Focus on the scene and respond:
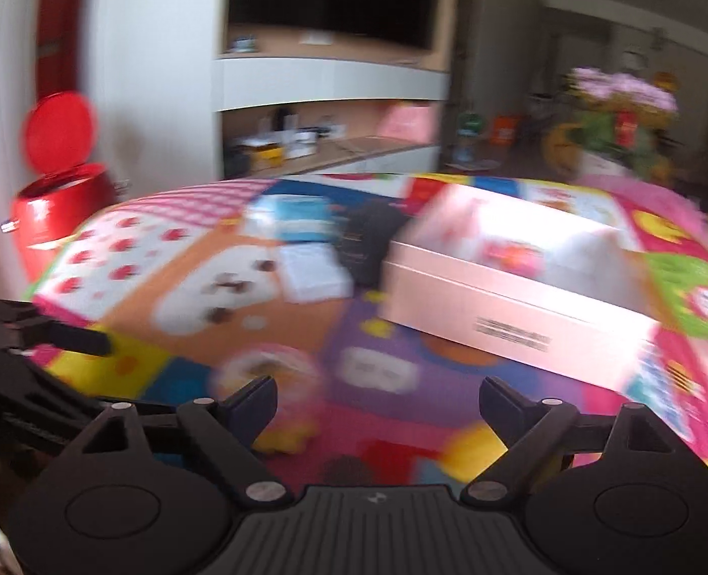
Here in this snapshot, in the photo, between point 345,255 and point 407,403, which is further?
point 345,255

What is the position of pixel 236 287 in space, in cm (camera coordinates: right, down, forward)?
(-10.7, 0.0, 33.2)

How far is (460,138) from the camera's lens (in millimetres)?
2740

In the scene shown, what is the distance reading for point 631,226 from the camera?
0.517 m

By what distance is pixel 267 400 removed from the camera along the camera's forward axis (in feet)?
0.381

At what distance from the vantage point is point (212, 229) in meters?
0.435

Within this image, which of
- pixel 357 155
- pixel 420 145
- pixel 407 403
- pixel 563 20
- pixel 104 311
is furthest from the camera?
pixel 563 20

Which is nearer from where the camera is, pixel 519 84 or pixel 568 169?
pixel 568 169

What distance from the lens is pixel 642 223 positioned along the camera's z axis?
1.725 feet

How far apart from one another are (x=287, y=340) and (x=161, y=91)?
112.9 centimetres

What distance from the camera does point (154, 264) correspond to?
0.363 m

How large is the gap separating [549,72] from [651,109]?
502.4cm

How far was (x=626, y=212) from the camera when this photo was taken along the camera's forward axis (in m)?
0.557

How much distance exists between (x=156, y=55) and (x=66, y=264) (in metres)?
0.937

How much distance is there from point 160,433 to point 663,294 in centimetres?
55.9

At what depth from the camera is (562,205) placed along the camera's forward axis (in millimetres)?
572

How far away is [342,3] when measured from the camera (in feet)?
4.783

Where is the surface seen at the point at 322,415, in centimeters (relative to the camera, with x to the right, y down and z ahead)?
(-2.0, 7.8, 22.0)

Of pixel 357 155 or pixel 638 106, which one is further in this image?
pixel 357 155

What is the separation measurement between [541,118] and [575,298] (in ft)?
19.196

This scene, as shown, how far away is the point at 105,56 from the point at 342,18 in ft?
3.919

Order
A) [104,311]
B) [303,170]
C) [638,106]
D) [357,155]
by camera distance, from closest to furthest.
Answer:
[104,311]
[638,106]
[303,170]
[357,155]

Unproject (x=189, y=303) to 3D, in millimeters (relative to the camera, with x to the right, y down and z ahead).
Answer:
(-144, 14, 307)
